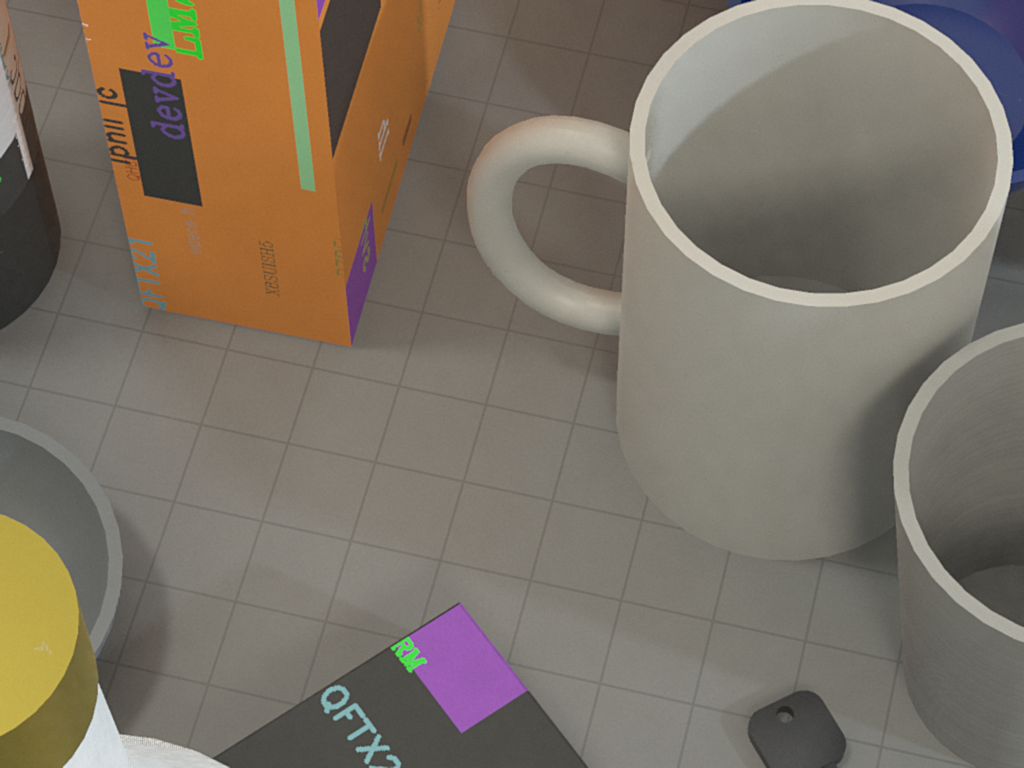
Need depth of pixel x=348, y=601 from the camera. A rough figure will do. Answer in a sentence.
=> From the viewpoint of this photo, pixel x=348, y=601 is 0.66 m away.
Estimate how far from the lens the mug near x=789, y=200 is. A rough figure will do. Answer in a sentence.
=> Looking through the camera, the mug near x=789, y=200 is about 0.67 m away.
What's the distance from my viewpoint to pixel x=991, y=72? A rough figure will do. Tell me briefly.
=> The range from the camera to pixel x=991, y=72 is 0.73 m.
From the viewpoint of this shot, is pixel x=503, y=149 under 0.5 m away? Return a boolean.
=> False
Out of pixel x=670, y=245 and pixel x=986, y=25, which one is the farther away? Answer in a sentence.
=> Comparing how far pixel x=670, y=245 and pixel x=986, y=25 are from the camera, the farther is pixel x=986, y=25.
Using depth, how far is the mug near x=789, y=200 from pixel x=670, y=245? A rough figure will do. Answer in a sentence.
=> In the real scene, the mug near x=789, y=200 and pixel x=670, y=245 are separated by 0.10 m, point to point.
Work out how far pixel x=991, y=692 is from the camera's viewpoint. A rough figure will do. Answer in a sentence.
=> From the viewpoint of this photo, pixel x=991, y=692 is 0.59 m away.
